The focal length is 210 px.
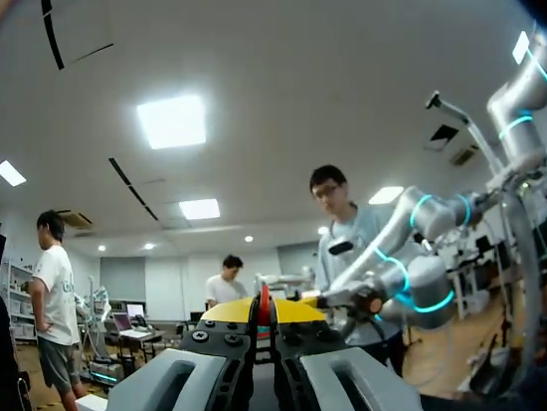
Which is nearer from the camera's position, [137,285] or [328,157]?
[328,157]

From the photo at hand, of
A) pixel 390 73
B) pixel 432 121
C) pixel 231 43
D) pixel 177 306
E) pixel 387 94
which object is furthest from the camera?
pixel 177 306

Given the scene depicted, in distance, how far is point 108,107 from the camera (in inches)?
50.78

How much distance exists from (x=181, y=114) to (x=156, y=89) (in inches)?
13.49

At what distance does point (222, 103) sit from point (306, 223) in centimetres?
319.3

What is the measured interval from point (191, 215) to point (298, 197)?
1.83 m

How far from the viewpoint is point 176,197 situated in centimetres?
283.5

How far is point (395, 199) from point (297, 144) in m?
3.14

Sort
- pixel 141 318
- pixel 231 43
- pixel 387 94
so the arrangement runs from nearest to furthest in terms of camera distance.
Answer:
pixel 231 43
pixel 387 94
pixel 141 318

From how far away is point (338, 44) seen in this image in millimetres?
1244

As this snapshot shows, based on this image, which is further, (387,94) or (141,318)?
(141,318)

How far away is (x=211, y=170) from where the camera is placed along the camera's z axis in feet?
8.12

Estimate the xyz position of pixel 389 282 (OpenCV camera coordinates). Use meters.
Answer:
(0.277, 0.180, 0.423)

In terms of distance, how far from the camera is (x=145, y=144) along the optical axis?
1834 millimetres

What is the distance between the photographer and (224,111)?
175.2cm

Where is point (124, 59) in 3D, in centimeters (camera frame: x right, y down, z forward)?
(-109.0, -110.0, 98.0)

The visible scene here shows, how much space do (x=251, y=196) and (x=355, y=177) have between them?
1.69 m

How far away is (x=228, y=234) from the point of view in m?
4.13

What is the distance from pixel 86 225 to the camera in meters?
2.85

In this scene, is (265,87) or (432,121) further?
(432,121)

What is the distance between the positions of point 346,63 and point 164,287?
18.255 ft

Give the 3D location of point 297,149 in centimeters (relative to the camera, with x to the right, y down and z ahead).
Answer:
(29.0, -65.7, 242.2)

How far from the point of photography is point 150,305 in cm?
424.3
